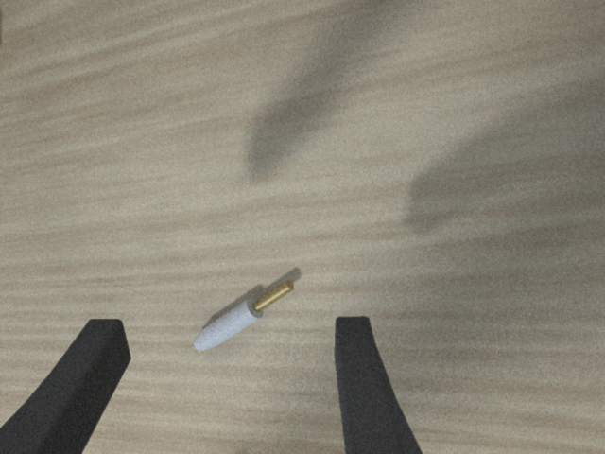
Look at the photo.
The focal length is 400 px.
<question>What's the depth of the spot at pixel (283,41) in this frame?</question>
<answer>It's about 12.6 centimetres away.</answer>
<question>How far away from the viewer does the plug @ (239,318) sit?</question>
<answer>It's 14.5 centimetres away.</answer>
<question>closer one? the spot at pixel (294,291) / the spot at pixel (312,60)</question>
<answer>The spot at pixel (312,60) is closer to the camera.</answer>
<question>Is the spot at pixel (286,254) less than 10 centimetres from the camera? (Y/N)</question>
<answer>N</answer>
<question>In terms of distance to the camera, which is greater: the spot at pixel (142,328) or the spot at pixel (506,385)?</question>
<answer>It would be the spot at pixel (142,328).</answer>
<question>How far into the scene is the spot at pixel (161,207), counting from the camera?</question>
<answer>Maybe 15.4 centimetres.</answer>
